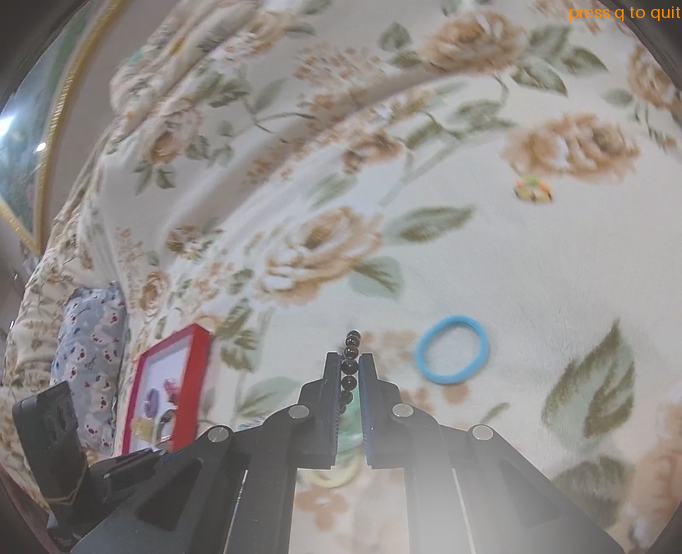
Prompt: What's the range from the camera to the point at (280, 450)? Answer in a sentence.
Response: I'd say 2.4 in.

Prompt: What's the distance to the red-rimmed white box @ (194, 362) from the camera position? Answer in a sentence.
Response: It's roughly 10.5 in from the lens.

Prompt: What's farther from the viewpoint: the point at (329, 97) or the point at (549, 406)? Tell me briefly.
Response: the point at (329, 97)

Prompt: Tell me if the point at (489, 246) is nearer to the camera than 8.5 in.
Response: yes

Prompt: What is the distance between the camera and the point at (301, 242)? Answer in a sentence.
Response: The depth is 10.9 in.

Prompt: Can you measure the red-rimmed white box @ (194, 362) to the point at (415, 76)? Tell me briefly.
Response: Just about 19.8 in.

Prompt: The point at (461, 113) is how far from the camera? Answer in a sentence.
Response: That's 9.6 in.

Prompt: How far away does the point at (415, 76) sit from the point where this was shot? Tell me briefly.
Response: Roughly 11.4 in.

